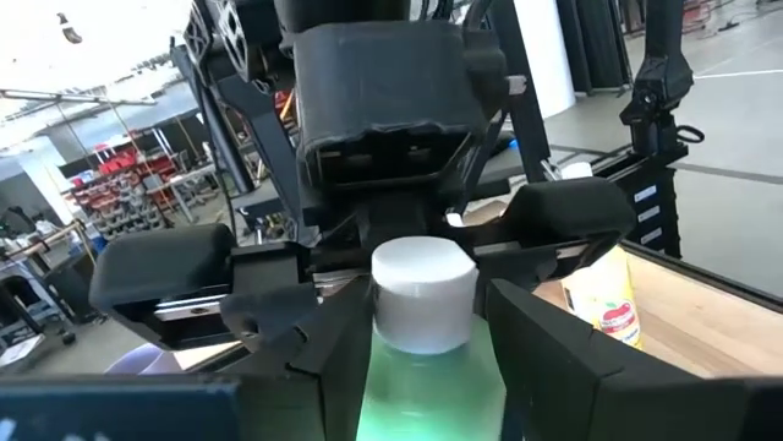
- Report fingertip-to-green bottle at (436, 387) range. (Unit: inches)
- approximately 1 inch
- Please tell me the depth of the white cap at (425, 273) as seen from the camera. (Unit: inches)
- approximately 4 inches
